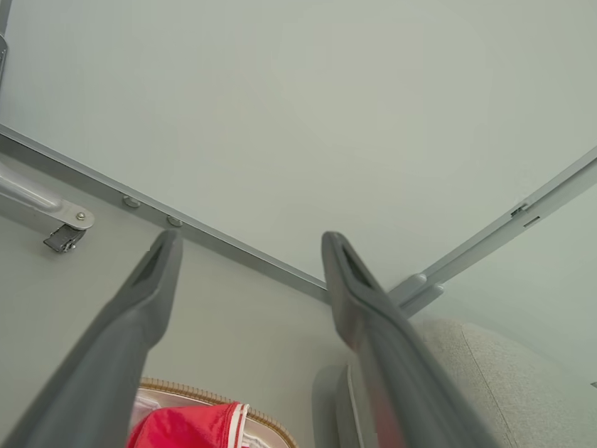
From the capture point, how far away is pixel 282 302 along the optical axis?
86.3 cm

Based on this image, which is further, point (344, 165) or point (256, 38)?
point (344, 165)

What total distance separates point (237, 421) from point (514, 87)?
65.7cm

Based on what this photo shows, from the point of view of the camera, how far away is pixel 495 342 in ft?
1.980

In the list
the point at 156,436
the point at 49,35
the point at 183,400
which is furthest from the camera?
the point at 49,35

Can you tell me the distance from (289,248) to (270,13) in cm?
48.1

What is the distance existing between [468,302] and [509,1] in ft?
2.380

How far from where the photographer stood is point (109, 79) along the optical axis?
0.518m

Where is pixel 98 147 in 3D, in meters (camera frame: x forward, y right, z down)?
(0.591, -0.370, -0.144)

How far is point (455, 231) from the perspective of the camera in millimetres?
825

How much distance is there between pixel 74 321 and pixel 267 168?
428 millimetres

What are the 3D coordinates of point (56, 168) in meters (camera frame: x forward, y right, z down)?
(0.636, -0.493, -0.116)

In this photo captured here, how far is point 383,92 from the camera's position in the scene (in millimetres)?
596

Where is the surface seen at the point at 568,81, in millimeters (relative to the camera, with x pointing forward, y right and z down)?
(618, 438, -234)

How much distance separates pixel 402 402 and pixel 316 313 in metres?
0.879

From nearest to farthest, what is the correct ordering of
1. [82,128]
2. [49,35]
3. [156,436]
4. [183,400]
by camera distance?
1. [156,436]
2. [183,400]
3. [49,35]
4. [82,128]

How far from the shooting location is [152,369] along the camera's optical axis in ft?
1.757

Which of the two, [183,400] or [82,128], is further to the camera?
[82,128]

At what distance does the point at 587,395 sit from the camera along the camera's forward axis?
658 millimetres

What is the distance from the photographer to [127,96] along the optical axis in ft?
1.773

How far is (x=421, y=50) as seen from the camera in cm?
55.7

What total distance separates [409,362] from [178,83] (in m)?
0.577

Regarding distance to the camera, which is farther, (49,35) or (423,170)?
(423,170)
